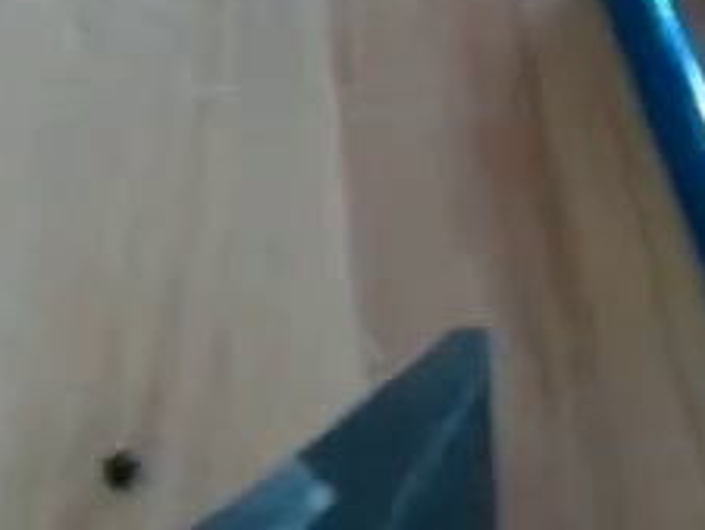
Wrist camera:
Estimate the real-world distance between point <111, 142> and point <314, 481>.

9.5 centimeters

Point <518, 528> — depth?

12.0 centimeters

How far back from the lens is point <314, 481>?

7.4 centimeters

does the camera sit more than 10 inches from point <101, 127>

No

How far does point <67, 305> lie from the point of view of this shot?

14.5 centimeters

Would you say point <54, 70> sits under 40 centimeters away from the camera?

Yes

